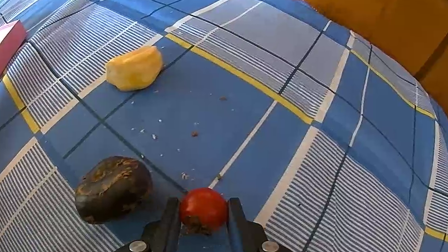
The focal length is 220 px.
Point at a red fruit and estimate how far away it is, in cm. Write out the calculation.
Location: (204, 206)
Endpoints: (203, 187), (203, 233)
Size in the image = 233 - 187 = 46 px
Actual size ≈ 2.5 cm
Depth = focal length × actual size / size in the image = 220 × 2.5 / 46 = 12.0 cm
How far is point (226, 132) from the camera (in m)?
0.16
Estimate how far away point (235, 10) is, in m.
0.24
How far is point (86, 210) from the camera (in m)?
0.10
